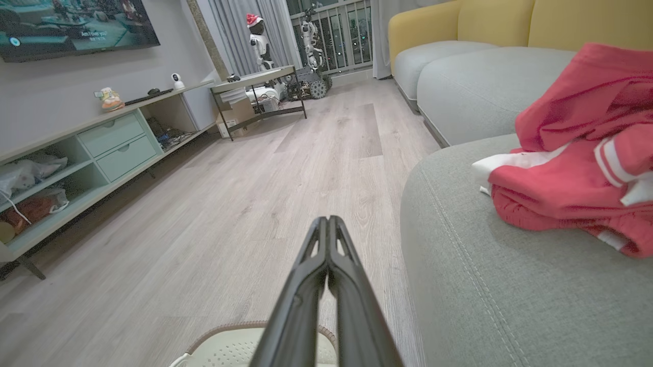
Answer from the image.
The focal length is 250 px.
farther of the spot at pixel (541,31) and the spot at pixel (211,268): the spot at pixel (541,31)
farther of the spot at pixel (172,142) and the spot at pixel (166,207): the spot at pixel (172,142)
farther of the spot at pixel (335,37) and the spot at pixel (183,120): the spot at pixel (335,37)
